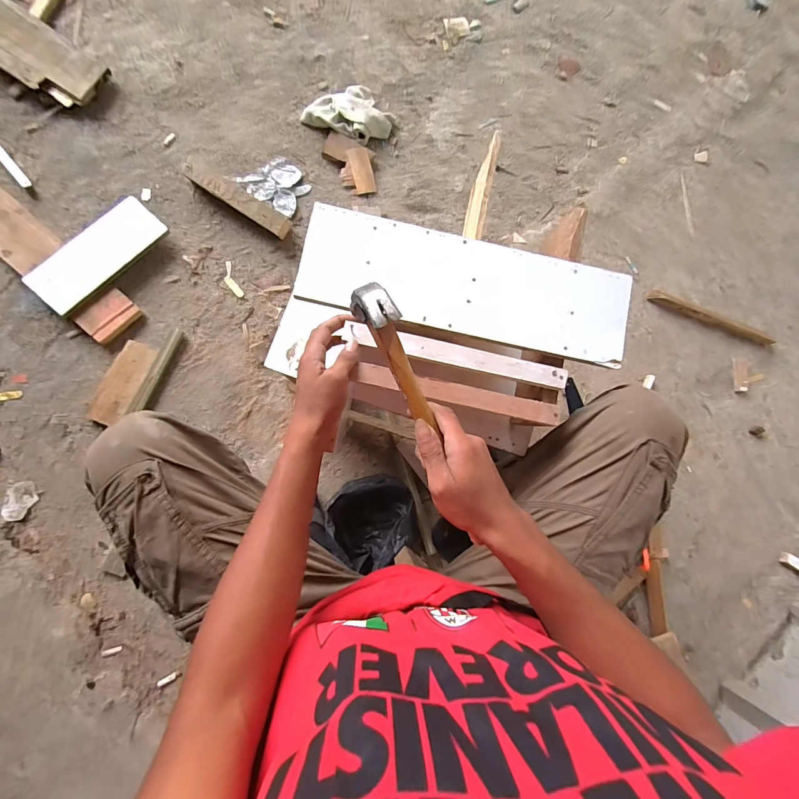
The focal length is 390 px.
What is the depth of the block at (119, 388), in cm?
78.0
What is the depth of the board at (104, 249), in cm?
78.3
